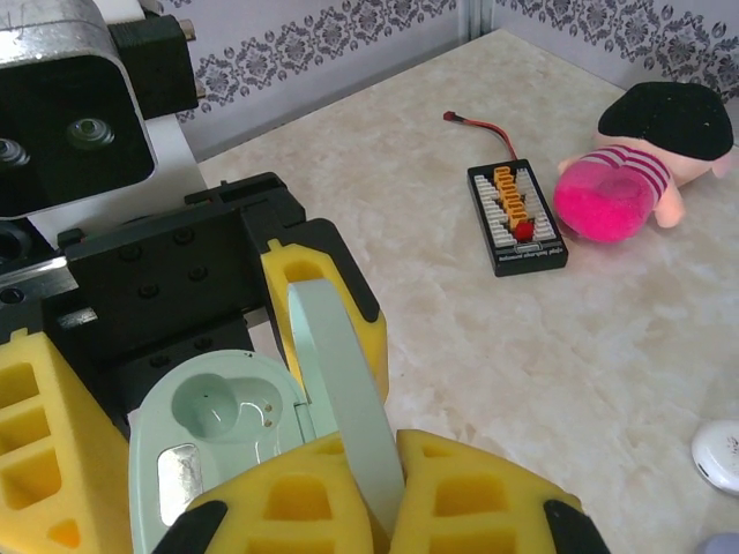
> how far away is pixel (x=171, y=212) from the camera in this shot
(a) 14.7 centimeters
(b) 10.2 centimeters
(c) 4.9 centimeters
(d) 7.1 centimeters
a
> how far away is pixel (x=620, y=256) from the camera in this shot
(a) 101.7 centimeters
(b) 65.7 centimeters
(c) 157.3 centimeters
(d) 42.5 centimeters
d
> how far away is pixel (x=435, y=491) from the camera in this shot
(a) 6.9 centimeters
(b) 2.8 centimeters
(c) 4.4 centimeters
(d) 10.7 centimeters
a
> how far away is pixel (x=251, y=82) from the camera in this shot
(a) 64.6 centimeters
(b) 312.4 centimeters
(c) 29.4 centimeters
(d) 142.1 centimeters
a
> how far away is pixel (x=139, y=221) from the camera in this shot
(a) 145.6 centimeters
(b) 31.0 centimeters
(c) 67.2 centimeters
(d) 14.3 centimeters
d
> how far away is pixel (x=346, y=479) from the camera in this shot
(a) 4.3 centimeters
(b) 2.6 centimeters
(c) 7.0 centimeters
c
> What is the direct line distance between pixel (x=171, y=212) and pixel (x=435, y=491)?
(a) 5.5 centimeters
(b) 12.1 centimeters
b
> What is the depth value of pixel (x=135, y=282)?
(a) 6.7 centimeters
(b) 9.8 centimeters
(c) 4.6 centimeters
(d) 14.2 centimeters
d
